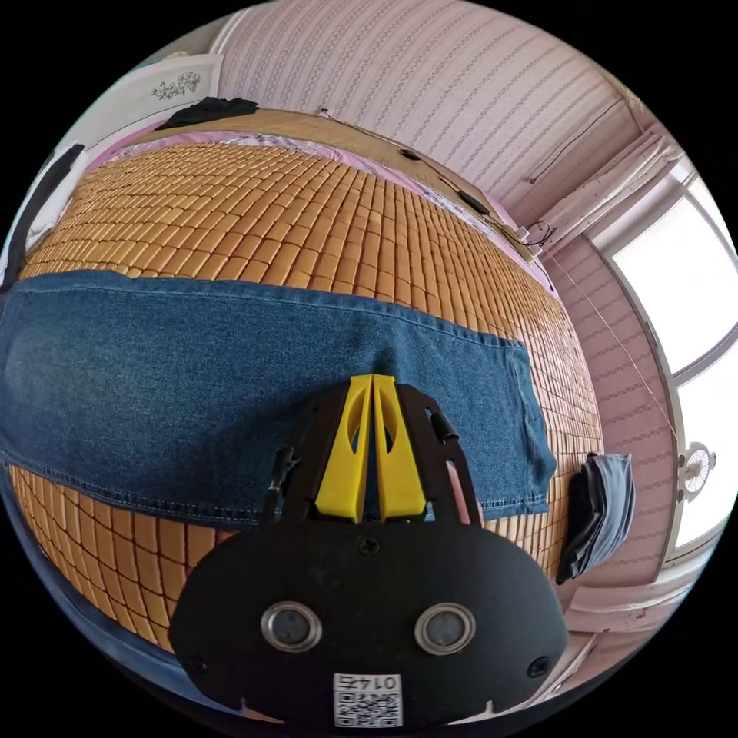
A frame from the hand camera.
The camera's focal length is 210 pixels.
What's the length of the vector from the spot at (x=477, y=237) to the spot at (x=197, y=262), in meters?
Roughly 0.616 m.
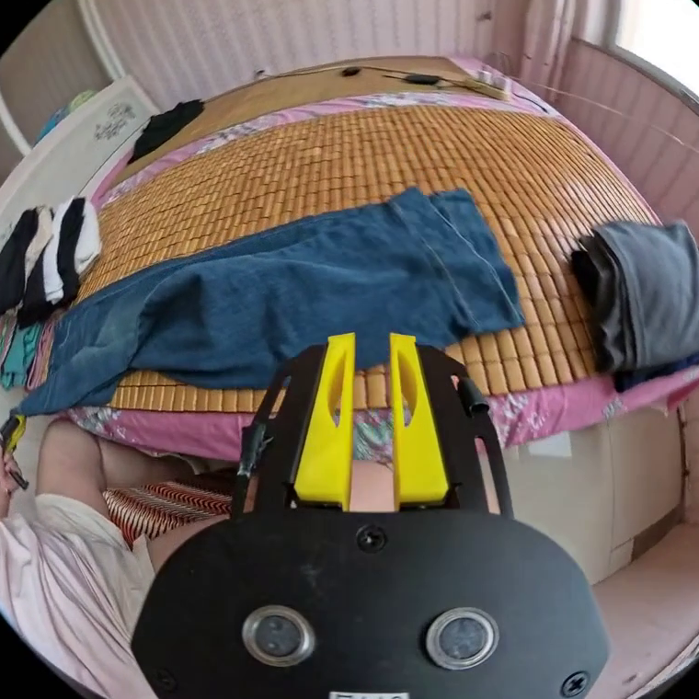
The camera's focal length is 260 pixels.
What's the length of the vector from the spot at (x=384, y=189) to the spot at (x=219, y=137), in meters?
Roughly 0.796 m.
